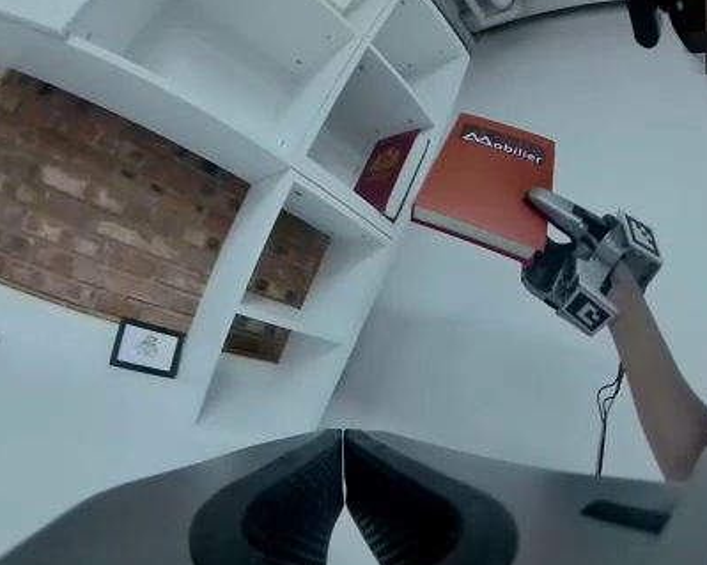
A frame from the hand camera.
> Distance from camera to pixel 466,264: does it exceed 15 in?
Yep
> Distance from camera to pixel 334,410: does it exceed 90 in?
Nope
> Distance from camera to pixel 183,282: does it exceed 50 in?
Nope
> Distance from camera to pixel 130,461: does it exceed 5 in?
Yep
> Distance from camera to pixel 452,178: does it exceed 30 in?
Nope
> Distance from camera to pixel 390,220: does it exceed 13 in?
Yep
